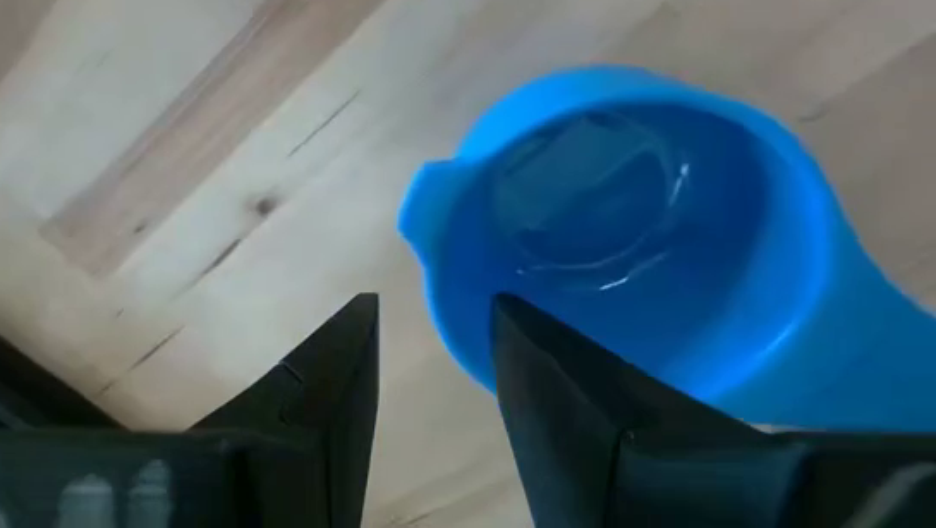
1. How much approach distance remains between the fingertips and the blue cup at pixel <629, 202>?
4.1 centimetres
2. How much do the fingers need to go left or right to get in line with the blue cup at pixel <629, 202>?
right by 5.2 centimetres
